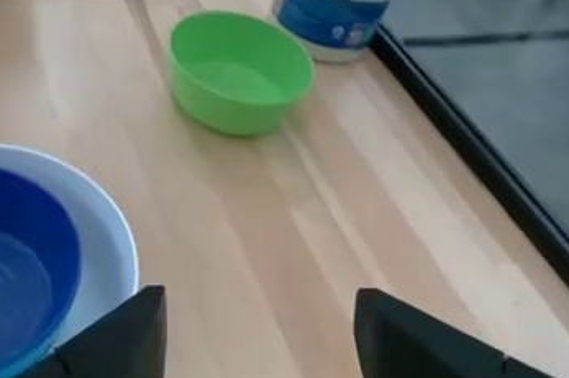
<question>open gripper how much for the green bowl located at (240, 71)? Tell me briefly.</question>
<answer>11.9 centimeters or so.</answer>
